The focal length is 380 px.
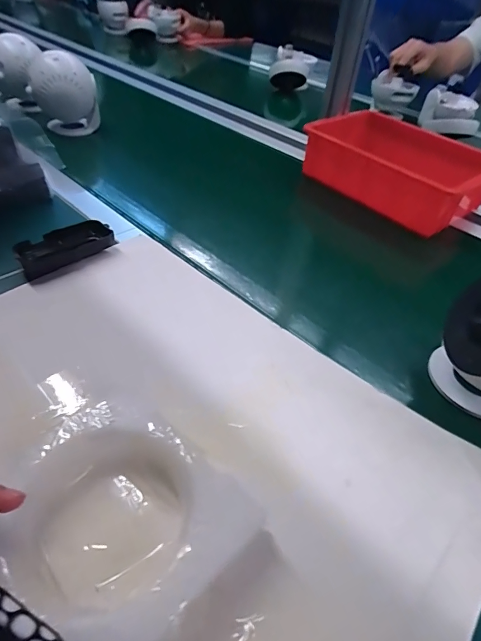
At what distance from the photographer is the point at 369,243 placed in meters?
1.030

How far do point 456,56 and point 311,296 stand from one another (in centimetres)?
83.2

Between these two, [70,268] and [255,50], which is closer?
[70,268]

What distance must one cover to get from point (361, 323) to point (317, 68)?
0.768 metres

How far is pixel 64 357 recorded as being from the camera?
41.9 centimetres

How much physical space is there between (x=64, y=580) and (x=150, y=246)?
0.372m

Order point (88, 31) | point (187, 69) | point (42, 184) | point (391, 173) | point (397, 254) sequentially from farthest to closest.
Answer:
point (88, 31) > point (187, 69) > point (397, 254) > point (391, 173) > point (42, 184)

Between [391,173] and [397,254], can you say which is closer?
[391,173]

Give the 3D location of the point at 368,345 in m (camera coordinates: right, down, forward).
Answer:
(0.402, 0.078, 1.176)

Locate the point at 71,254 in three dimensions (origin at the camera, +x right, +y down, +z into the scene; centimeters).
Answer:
(-20.6, -8.0, 46.0)

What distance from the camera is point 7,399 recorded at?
0.402 m

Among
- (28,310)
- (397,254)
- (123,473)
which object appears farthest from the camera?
(397,254)

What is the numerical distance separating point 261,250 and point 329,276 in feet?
0.702

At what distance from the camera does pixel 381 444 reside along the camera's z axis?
320 millimetres

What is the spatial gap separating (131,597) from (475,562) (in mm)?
235

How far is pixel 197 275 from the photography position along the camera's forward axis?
1.560ft

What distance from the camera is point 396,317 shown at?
1123mm

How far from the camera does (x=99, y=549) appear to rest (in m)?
0.254

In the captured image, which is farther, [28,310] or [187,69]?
[187,69]

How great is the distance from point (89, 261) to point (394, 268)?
870 millimetres

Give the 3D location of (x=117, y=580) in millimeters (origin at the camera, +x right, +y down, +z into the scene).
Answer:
(-79, 167, 242)

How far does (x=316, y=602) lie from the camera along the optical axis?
243 millimetres

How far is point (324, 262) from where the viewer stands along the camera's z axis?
42.50 inches
